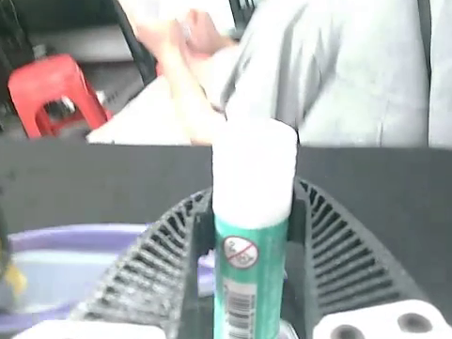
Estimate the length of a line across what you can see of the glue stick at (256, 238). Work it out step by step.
Physical size ~ 2.0 cm
Edge pixels: (216, 238), (286, 238)
Size in the image = 286 - 216 = 70 px
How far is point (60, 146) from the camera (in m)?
0.598
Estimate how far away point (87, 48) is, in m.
2.672
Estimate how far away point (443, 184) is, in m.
0.422
